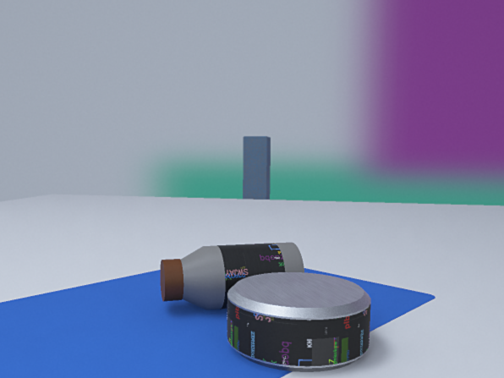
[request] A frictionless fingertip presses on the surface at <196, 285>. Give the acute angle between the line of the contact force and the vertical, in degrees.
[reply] 89
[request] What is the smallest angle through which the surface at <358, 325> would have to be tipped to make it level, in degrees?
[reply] 90
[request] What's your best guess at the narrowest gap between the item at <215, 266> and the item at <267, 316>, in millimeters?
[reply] 14
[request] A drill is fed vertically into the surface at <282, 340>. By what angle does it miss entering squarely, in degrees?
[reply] 90
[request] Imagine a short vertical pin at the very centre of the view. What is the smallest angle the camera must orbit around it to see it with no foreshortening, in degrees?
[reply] 4
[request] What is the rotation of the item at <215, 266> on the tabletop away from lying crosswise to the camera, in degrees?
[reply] 17
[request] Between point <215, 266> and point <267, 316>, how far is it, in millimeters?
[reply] 91
